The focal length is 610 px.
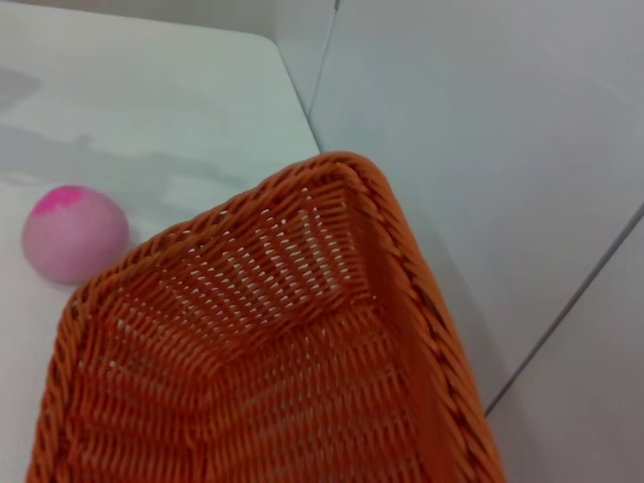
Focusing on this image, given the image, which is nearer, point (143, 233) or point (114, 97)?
point (143, 233)

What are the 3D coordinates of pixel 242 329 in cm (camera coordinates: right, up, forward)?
(-5.6, -5.6, 39.3)

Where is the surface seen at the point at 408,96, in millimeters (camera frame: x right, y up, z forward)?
(57, 106, 439)

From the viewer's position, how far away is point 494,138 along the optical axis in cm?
33.8

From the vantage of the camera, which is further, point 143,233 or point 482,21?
point 143,233

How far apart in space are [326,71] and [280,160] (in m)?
0.105

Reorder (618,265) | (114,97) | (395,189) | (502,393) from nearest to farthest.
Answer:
(618,265) → (502,393) → (395,189) → (114,97)

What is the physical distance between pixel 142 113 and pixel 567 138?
0.420 metres

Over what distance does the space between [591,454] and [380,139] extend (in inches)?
11.34

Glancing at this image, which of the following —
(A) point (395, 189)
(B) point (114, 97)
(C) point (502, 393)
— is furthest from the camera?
(B) point (114, 97)

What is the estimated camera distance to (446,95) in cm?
38.9

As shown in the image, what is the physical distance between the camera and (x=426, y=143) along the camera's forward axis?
16.25 inches

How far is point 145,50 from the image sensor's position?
0.672m

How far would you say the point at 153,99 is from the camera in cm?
60.5

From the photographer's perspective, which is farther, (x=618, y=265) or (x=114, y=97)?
(x=114, y=97)

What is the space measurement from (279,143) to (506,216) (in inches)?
12.76

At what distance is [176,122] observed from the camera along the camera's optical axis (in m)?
0.585

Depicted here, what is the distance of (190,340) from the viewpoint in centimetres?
38.3

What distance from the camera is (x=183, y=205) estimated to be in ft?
1.642

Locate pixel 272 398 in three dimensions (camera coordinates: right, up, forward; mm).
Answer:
(-35, -95, 373)

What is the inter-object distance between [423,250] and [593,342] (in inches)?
6.31

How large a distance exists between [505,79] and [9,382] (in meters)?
0.324

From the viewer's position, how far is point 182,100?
61.7cm
